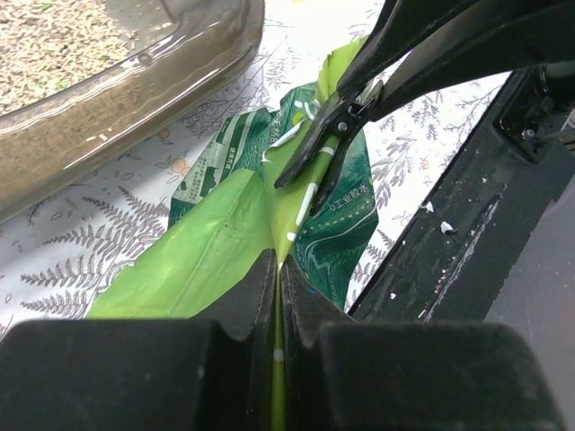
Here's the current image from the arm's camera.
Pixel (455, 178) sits 36.6 centimeters from the camera.
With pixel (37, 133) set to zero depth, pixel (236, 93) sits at 12.9 centimeters.
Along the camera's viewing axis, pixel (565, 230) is 39.4 centimeters out.
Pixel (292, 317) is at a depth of 8.5 centimeters.
